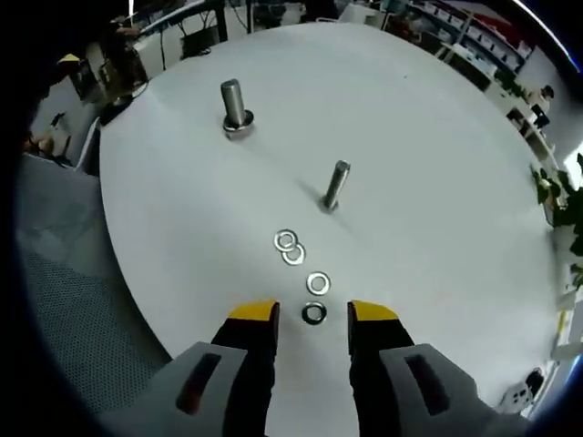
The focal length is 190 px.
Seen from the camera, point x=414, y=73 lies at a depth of 32.1 centimeters.
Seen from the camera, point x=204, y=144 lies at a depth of 18.8 centimeters.
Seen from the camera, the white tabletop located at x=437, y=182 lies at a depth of 19.1 centimeters.
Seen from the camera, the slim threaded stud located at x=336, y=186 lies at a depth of 13.4 centimeters.
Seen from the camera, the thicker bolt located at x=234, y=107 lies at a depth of 16.1 centimeters.
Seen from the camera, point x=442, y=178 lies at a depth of 19.4 centimeters.
